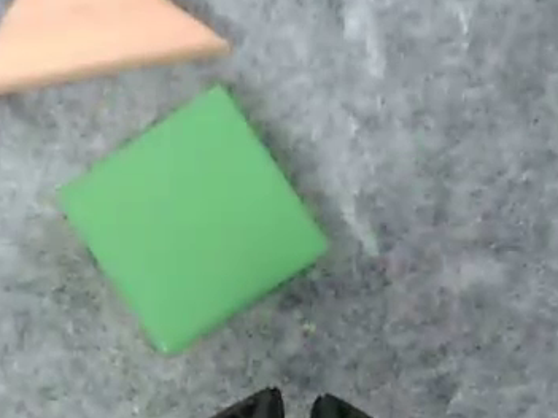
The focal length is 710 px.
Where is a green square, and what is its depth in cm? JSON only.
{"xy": [189, 216], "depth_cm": 12.7}
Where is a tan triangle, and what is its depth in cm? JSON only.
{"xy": [85, 18], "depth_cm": 12.8}
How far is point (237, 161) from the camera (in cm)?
12.7
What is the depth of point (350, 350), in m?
0.138
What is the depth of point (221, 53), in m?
0.136
